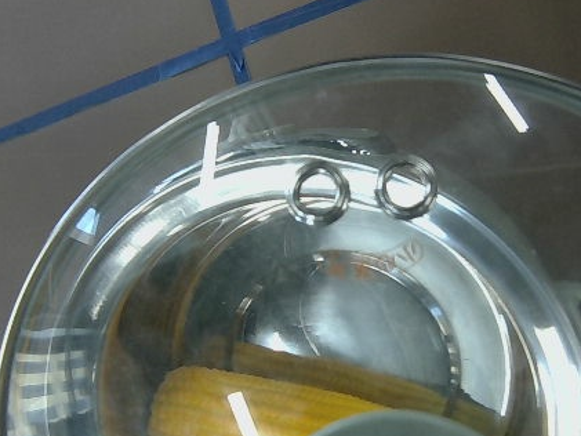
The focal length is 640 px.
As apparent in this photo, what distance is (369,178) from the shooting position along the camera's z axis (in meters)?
0.233

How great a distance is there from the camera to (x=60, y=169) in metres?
0.438

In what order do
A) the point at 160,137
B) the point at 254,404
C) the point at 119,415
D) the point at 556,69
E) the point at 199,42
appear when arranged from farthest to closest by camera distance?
the point at 199,42
the point at 556,69
the point at 254,404
the point at 119,415
the point at 160,137

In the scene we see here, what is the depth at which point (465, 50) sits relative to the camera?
0.365m

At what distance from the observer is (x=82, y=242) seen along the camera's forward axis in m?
0.207

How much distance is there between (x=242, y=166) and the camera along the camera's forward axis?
22.3 centimetres

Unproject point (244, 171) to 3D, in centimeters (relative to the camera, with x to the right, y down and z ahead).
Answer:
(-1.6, -1.6, 22.4)

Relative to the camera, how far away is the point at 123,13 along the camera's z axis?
1.368 feet

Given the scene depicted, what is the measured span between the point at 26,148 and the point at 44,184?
0.087 ft

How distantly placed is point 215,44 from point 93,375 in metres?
0.239

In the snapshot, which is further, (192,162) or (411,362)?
(411,362)

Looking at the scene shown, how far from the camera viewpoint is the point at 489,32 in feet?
1.183

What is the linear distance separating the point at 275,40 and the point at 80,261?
0.227 m

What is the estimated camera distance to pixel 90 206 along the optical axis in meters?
0.204

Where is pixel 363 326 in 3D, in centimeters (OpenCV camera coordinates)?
(3.3, 4.9, 28.3)

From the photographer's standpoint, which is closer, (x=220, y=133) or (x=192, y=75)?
(x=220, y=133)

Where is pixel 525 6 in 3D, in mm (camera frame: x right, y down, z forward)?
(132, -119, 355)

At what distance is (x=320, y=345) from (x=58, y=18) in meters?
0.284

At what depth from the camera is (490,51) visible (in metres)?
0.361

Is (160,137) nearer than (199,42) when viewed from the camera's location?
Yes

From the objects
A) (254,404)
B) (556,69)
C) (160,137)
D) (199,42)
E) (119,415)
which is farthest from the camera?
(199,42)

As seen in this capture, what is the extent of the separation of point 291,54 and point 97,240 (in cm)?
22.0

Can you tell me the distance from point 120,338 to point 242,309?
5.8 centimetres
